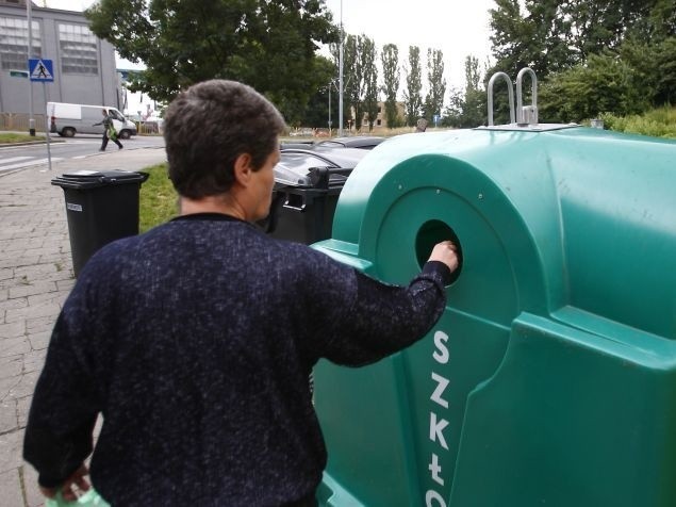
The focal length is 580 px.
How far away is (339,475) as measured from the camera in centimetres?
216

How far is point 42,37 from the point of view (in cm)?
4253

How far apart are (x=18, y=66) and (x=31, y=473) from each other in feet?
162

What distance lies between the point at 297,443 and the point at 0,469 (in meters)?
2.19

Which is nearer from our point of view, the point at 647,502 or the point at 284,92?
the point at 647,502

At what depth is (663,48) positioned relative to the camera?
1934 cm

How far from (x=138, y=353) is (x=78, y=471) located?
0.47 m

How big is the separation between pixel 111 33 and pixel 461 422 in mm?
14026

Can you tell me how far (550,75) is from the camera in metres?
24.8

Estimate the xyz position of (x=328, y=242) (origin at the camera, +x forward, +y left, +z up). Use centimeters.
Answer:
(213, 4, 4)

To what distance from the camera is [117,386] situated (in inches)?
45.2

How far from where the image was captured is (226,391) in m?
1.11

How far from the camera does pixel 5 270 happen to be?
6.03 meters

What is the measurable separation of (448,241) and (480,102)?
33.0 meters

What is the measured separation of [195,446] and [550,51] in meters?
33.8

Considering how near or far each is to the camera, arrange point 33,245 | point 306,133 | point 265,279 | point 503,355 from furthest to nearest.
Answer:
1. point 306,133
2. point 33,245
3. point 503,355
4. point 265,279

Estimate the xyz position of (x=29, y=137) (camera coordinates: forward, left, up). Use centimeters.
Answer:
(2839, 1519, 568)

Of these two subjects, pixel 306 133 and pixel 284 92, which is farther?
pixel 306 133

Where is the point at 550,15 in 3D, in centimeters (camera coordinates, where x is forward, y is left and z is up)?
(3123, -1152, 1288)

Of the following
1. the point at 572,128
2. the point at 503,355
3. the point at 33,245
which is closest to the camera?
the point at 503,355

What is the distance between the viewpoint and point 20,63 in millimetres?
43688

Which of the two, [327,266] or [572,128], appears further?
[572,128]

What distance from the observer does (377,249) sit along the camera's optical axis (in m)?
1.82
